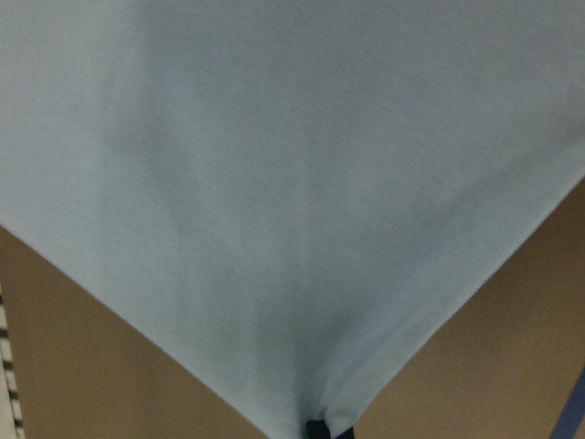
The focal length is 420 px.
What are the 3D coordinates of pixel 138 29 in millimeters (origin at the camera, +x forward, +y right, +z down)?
(150, -55, -67)

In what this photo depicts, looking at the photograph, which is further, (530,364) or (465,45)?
(530,364)

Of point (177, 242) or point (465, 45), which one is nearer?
point (465, 45)

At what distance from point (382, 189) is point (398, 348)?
0.203 feet

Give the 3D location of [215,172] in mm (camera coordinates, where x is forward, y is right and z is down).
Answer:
(162, -30, -18)

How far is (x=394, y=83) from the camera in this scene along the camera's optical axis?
15.1cm

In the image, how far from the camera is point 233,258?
0.17 metres

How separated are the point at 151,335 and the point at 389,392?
10.5 centimetres

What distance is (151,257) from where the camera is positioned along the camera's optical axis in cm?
16.9

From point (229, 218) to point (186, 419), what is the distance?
105 millimetres

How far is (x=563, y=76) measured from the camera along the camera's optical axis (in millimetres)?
144

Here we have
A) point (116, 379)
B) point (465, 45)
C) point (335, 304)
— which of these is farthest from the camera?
point (116, 379)

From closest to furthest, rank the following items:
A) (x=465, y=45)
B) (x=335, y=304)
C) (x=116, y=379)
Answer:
(x=465, y=45) < (x=335, y=304) < (x=116, y=379)

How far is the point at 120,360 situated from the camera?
0.19m

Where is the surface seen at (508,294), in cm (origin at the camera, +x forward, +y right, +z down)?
(16.5, 8.4, 3.0)

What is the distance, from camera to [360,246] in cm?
16.3

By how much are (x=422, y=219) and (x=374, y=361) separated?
2.28 inches

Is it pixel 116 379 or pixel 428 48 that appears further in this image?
pixel 116 379

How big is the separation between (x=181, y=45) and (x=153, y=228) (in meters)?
0.07

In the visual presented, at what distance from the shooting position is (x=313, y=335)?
6.55 inches

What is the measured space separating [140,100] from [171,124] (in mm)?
14

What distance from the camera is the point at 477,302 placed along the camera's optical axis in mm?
168

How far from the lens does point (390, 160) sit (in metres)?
0.16
